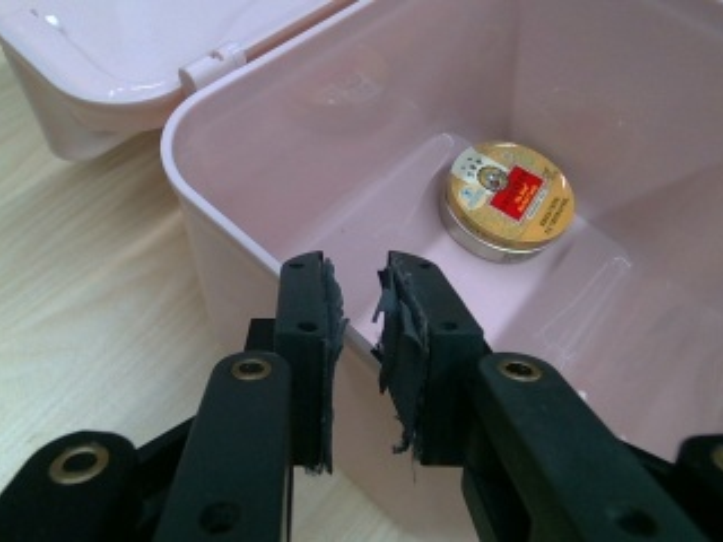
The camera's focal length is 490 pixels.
After spinning the image a full circle, would the round gold candy tin near <509, 195> lie left or right of centre?
A: left B: right
-> B
Panning which way, right or left, would be a mistake if you want the lid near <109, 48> centred in the shot?
A: left B: right
-> B
